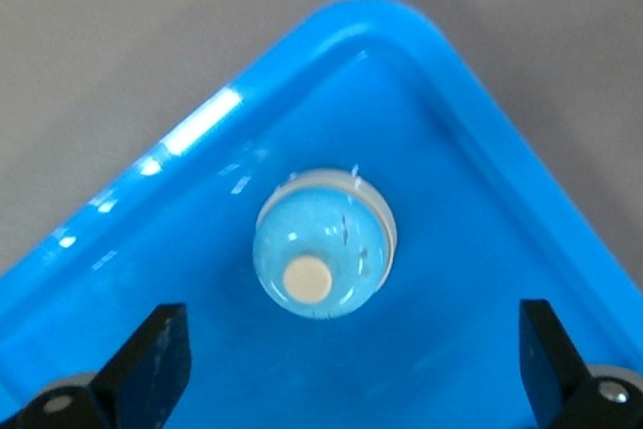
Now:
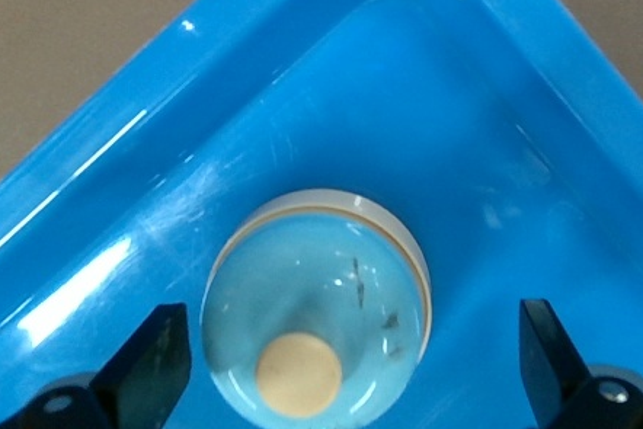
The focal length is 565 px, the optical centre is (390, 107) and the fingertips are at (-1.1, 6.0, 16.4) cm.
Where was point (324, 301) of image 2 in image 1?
[324, 239]
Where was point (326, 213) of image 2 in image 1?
[329, 186]
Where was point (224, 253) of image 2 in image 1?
[267, 208]
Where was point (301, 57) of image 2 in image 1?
[316, 88]
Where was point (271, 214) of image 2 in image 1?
[295, 185]
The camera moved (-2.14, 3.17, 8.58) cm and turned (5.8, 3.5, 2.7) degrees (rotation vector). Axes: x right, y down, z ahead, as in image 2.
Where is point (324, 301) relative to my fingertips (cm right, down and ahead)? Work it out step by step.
Same point in image 1: (324, 239)
Lens distortion: small
With the camera's turn undone = (324, 239) rotated by (-5.8, -3.5, -2.7) degrees = (294, 306)
Disparity in x = 294 - 324 = -30 px
Pixels from centre = 294 - 390 = -96 px
Depth = (focal length * move right - pixels from centre * move ahead) / disparity = (565 * (-2.14) - (-96) * 8.58) / (-30) = (-1209.1 - (-823.68)) / (-30) = -385.42 / (-30) = 12.8 cm
Right of the camera = (x - centre x) * depth / focal length = (324 - 390) * 12.8 / 565 = -1.5 cm
Down from the camera = (y - centre y) * depth / focal length = (301 - 107) * 12.8 / 565 = 4.4 cm
Offset = (right, down, depth) - fingertips = (-1.5, 4.4, 12.8) - (-1.1, 6.0, 16.4) = (-0.4, -1.6, -3.6) cm
Between the fingers? no
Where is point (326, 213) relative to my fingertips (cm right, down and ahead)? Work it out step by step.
Same point in image 1: (329, 186)
Lens distortion: small
With the camera's turn undone = (329, 186) rotated by (-5.8, -3.5, -2.7) degrees = (297, 250)
Disparity in y = 250 - 213 = 37 px
Pixels from centre = 250 - 107 = 143 px
Depth = (focal length * move down - pixels from centre * move ahead) / disparity = (565 * 3.17 - 143 * 8.58) / 37 = (1791.05 - 1226.94) / 37 = 564.11 / 37 = 15.2 cm
Right of the camera = (x - centre x) * depth / focal length = (326 - 390) * 15.2 / 565 = -1.7 cm
Down from the camera = (y - centre y) * depth / focal length = (213 - 107) * 15.2 / 565 = 2.9 cm
Offset = (right, down, depth) - fingertips = (-1.7, 2.9, 15.2) - (-1.1, 6.0, 16.4) = (-0.6, -3.1, -1.2) cm
Between the fingers? no
